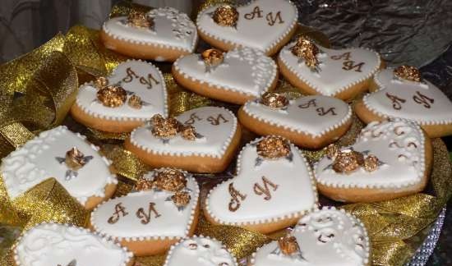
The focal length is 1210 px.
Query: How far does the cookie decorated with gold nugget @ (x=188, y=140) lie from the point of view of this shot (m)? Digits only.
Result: 0.783
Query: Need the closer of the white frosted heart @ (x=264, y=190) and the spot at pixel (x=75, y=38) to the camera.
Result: white frosted heart @ (x=264, y=190)
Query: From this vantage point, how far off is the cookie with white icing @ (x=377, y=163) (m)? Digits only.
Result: 0.762
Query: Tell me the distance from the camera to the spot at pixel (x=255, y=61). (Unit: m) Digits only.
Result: 0.850
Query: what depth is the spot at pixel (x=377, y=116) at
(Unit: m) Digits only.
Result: 0.816
